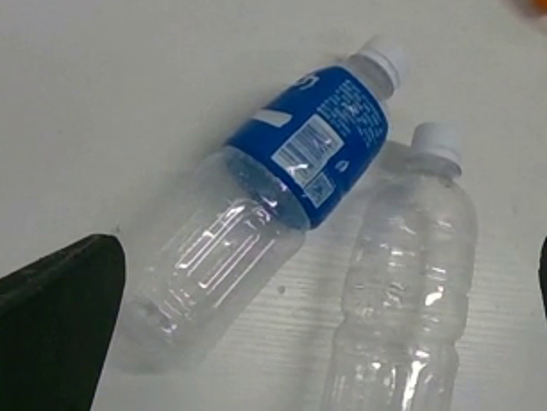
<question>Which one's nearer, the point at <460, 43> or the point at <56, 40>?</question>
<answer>the point at <56, 40></answer>
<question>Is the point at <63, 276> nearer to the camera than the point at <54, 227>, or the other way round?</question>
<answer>the point at <63, 276></answer>
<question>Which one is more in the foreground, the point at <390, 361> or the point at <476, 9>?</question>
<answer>the point at <390, 361></answer>
